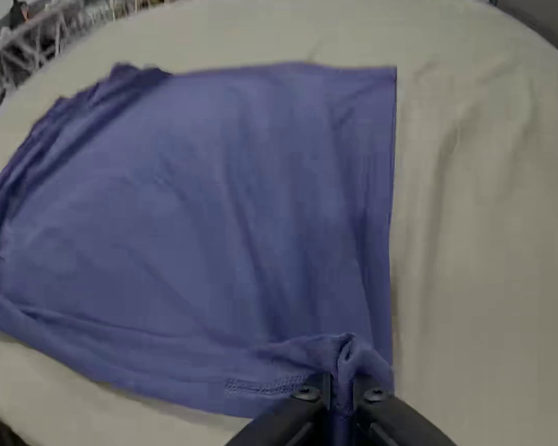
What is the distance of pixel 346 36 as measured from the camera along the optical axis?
0.429 m

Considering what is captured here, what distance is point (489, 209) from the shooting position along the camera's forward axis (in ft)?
0.612

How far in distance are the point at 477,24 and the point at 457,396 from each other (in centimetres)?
83.3

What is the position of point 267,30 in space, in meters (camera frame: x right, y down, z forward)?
(-0.038, -0.365, 0.487)

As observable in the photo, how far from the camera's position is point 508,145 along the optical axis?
22.9cm

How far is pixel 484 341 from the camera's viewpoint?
13.9 centimetres

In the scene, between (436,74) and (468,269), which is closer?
(468,269)

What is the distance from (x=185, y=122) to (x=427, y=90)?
10.96 inches

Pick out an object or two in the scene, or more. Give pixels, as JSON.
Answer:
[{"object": "shirt", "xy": [194, 218]}]

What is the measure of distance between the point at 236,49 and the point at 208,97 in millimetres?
188

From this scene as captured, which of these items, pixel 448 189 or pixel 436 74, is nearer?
pixel 448 189

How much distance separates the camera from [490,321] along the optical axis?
0.143 m

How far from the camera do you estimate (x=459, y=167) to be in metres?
0.216

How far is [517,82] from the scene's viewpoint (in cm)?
31.8

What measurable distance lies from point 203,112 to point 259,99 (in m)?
0.061

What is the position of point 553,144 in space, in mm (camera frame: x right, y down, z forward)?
(309, -104, 227)

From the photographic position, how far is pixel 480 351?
0.450ft
